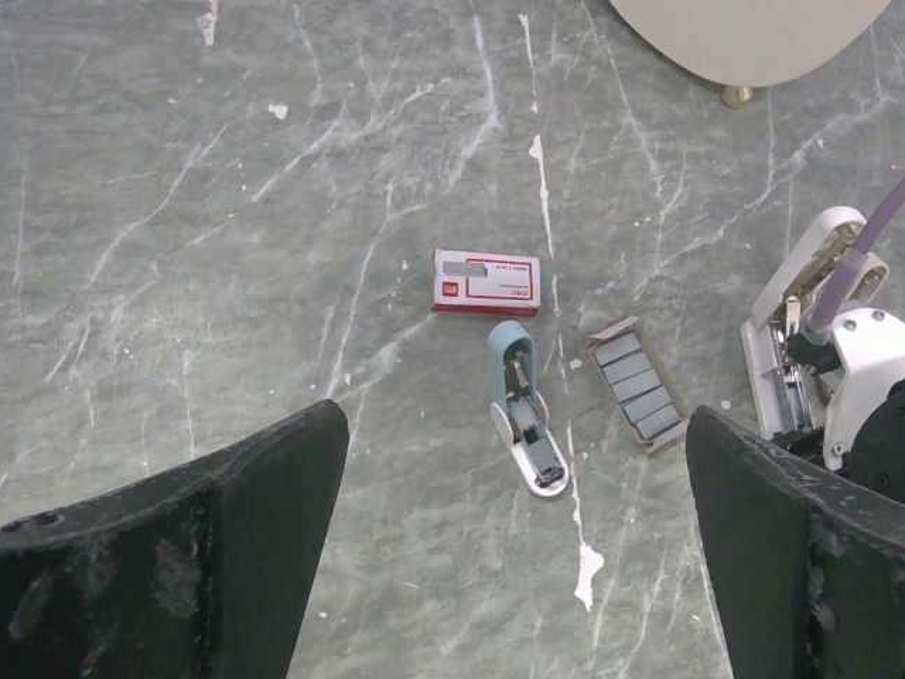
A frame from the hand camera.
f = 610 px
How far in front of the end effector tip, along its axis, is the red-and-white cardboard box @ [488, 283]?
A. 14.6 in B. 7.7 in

B

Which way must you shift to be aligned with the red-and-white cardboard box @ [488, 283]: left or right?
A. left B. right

A

